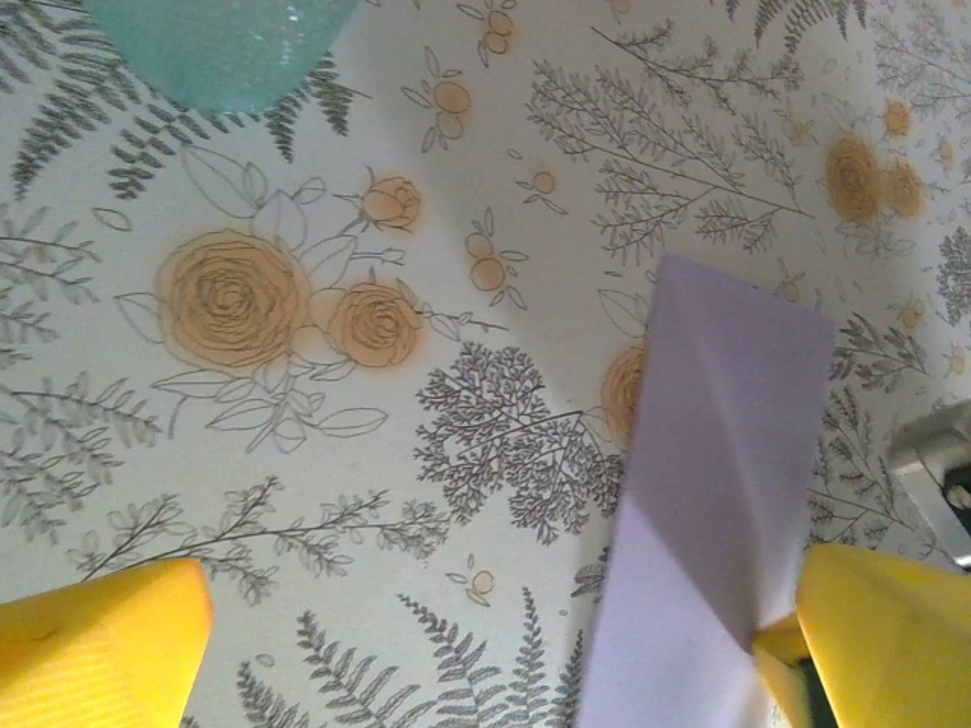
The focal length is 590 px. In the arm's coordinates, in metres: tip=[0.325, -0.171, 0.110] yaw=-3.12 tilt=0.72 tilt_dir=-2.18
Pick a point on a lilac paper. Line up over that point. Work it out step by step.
Lilac paper: at (713, 524)
Going straight down, the gripper lands at: (357, 513)
Error right in the image ≈ 0.144 m
Error up in the image ≈ -0.015 m
Image right, in the arm's axes = (cos(yaw), sin(yaw)) = (cos(-3.12), sin(-3.12)) = (-1.000, -0.022)
Image up, in the arm's axes = (-sin(yaw), cos(yaw)) = (0.022, -1.000)
Move = error right × image right + error up × image up = 0.144 × (-1.000, -0.022) + (-0.015) × (0.022, -1.000) = (-0.144, 0.012) m
Target = tip + move = (0.325, -0.171) + (-0.144, 0.012) = (0.181, -0.159) m
Length of the move = √((-0.144)² + 0.012²) = 0.144 m
Already lined up (within 0.02 m)? 0.144 ≥ 0.02, so no
